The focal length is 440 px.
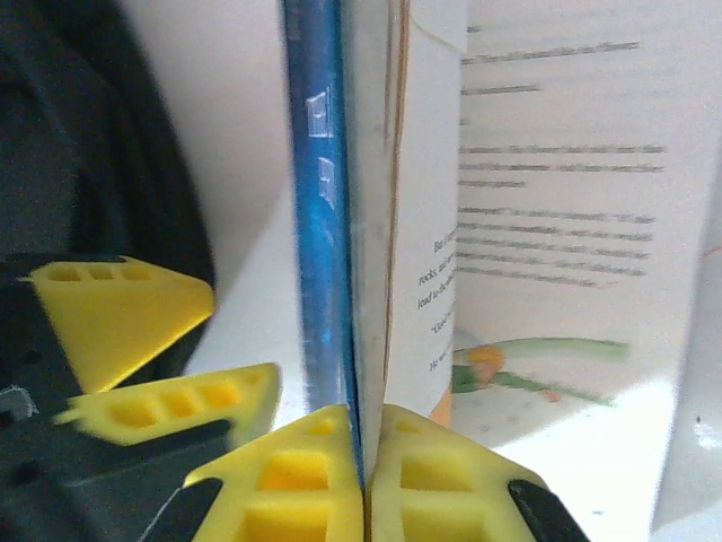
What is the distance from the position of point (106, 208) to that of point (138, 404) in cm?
11.3

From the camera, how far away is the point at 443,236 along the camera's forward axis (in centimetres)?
16.0

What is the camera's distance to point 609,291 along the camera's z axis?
157mm

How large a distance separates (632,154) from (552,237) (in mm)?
37

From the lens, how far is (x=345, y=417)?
8.4 cm

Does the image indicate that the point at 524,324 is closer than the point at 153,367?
Yes

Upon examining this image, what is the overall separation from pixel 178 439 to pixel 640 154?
0.532 feet

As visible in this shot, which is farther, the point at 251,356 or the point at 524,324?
the point at 251,356

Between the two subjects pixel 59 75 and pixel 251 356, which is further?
pixel 251 356

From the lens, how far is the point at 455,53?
156 millimetres

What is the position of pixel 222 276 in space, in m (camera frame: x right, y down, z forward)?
(-0.074, 0.003, 0.240)

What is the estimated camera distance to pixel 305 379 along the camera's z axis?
225mm

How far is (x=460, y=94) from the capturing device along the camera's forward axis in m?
0.165

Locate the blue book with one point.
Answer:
(318,225)

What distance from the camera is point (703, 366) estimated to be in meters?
0.149

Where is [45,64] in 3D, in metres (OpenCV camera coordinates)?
(-0.128, -0.084, 0.179)

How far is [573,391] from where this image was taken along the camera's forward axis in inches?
6.68

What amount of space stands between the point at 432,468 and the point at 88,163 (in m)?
0.185
